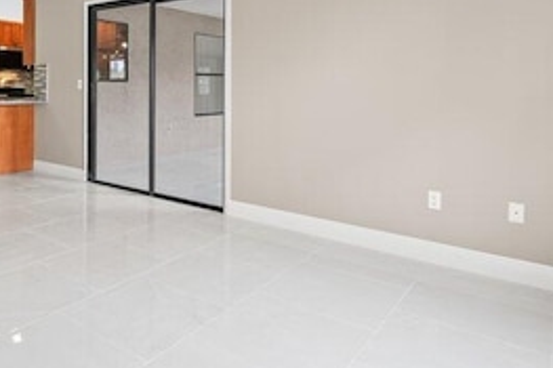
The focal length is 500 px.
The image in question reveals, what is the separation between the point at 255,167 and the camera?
453 cm

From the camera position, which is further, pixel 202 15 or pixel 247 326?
pixel 202 15

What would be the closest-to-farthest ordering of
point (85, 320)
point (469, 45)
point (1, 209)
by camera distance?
1. point (85, 320)
2. point (469, 45)
3. point (1, 209)

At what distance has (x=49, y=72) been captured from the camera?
19.0ft

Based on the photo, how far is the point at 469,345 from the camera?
2.82 meters

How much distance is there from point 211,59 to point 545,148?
4.62 meters

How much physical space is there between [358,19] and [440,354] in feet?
7.46

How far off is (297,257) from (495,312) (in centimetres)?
112

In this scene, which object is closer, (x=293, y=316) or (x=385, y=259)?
(x=293, y=316)

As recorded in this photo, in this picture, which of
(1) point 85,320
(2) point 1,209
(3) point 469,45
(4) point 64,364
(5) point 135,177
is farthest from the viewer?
(5) point 135,177

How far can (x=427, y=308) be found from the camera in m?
3.19

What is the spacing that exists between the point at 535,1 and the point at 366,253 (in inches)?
75.4

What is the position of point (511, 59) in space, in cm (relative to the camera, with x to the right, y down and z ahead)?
(134, -80, 349)

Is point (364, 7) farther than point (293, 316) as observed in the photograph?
Yes

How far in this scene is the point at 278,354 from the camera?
8.12ft

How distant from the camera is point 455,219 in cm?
382

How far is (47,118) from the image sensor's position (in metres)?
5.92

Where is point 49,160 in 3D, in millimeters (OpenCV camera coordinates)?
(-2901, -266, 6022)

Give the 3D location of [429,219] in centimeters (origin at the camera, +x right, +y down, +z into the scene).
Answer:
(93, 18, 390)

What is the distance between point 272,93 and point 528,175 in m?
1.78

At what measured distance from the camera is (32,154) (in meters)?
6.13

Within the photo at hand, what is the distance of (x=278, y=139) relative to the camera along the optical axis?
172 inches

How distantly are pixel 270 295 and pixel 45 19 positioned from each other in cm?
467
